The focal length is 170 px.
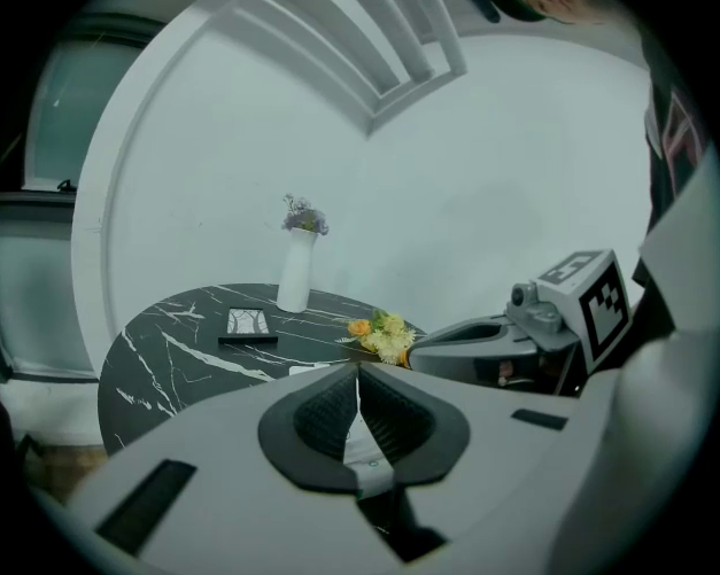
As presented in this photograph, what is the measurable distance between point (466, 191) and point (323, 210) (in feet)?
2.018

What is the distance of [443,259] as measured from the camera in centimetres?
59.5

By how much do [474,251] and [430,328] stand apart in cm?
32.1

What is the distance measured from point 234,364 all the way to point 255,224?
1.687ft

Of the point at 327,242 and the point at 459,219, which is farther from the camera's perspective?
the point at 327,242

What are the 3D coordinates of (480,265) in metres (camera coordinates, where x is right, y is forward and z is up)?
(0.407, 0.515, 0.072)

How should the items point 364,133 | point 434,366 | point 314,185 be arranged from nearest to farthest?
1. point 434,366
2. point 314,185
3. point 364,133

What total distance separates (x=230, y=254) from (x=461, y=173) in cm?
90.3

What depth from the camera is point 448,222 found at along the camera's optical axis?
58.1cm

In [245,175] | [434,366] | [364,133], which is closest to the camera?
[434,366]

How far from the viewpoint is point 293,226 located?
17.71 inches

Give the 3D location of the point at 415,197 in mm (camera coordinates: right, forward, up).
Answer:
(232, 659, 375)

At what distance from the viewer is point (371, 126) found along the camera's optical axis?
79.2cm

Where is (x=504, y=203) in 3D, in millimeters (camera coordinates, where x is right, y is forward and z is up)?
(492, 452, 281)

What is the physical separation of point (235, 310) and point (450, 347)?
1.473ft

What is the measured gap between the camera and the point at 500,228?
0.470 m

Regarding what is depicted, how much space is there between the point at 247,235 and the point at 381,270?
1.824 feet

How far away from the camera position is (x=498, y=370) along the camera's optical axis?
100 millimetres

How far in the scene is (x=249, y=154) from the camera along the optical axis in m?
0.443

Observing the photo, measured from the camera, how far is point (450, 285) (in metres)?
0.580

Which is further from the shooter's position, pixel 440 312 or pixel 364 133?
pixel 364 133

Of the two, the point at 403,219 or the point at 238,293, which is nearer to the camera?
the point at 238,293

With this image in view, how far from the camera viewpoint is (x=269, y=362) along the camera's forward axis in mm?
266
